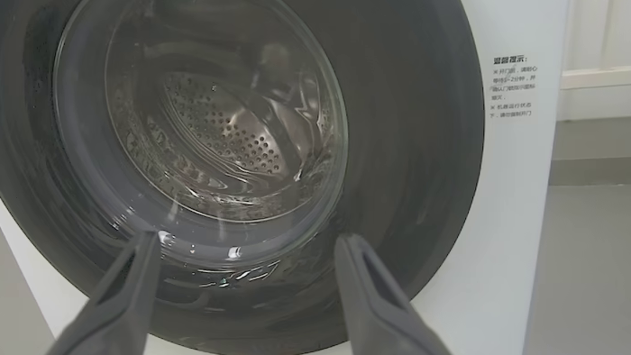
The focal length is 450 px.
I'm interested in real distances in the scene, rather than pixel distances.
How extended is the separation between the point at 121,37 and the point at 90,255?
0.769 ft

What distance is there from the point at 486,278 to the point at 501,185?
0.307 ft

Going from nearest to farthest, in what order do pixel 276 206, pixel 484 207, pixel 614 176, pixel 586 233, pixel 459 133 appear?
pixel 459 133 → pixel 484 207 → pixel 276 206 → pixel 586 233 → pixel 614 176

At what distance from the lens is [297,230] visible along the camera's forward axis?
1.456 ft

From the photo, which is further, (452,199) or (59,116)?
(59,116)

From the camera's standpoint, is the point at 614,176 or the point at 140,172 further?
the point at 614,176

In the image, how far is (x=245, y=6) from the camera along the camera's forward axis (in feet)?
1.166

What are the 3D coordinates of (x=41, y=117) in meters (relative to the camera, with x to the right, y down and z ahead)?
(-0.274, -0.060, 0.401)

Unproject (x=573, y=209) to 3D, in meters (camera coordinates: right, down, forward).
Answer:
(0.555, 0.071, 1.073)

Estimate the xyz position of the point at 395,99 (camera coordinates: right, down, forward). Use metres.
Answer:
(0.054, -0.055, 0.327)

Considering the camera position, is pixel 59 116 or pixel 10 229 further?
pixel 10 229

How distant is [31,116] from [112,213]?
0.132 meters

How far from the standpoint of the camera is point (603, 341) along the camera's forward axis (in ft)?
2.425

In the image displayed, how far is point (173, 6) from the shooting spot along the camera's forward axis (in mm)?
364

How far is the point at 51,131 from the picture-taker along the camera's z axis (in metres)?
0.411

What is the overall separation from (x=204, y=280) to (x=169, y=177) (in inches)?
4.60

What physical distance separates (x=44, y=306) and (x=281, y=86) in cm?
44.3

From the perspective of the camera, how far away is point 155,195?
1.547 feet

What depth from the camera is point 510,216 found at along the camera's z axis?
1.295 feet

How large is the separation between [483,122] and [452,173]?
0.134 ft

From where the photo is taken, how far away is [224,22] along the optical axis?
14.58 inches

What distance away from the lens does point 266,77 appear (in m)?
0.397

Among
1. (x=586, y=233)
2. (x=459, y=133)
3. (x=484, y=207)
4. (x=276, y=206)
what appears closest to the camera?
(x=459, y=133)
